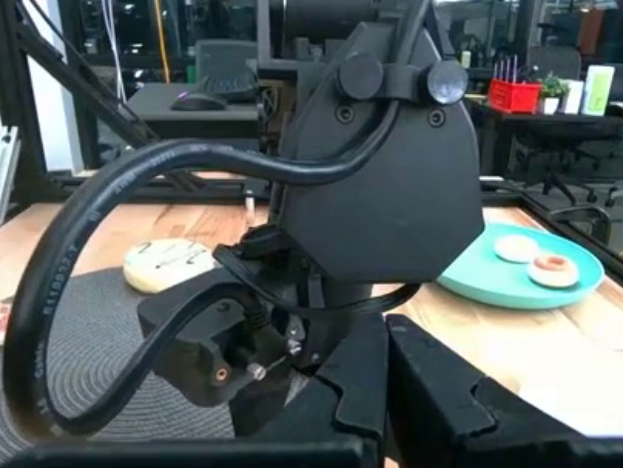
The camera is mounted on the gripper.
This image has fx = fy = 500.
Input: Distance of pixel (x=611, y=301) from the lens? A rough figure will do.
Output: 49 cm
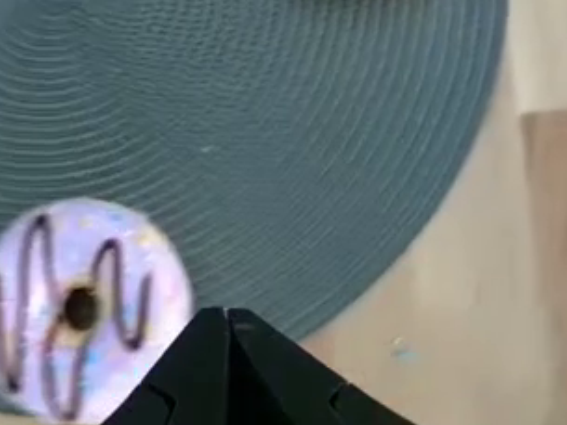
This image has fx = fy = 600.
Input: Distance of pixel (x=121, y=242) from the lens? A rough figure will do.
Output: 22 cm
